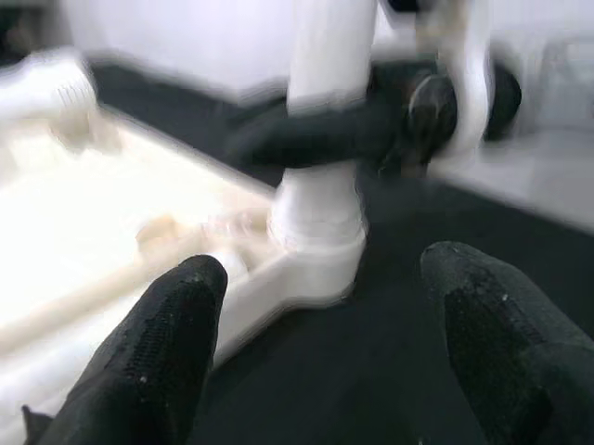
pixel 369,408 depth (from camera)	189 mm
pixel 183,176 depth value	340 mm
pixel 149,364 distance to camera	62 mm
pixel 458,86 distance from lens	169 mm
